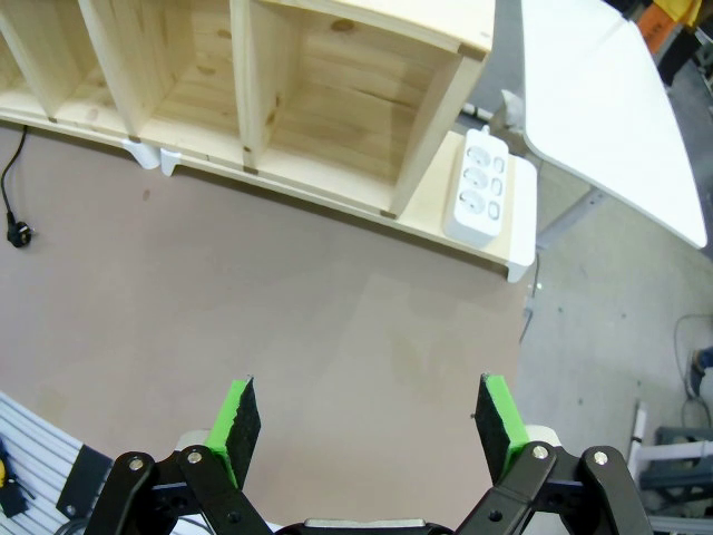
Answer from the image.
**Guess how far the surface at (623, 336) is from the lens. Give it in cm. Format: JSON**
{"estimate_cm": 163.3}

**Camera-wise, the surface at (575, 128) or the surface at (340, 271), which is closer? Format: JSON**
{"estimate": "surface at (340, 271)"}

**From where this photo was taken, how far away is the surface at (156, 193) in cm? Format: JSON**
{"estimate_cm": 53.4}

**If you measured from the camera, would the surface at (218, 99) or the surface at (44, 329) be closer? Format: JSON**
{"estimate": "surface at (44, 329)"}

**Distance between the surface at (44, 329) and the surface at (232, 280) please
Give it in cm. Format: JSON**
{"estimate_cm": 28.8}

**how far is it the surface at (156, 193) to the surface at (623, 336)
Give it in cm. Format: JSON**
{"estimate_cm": 196.0}

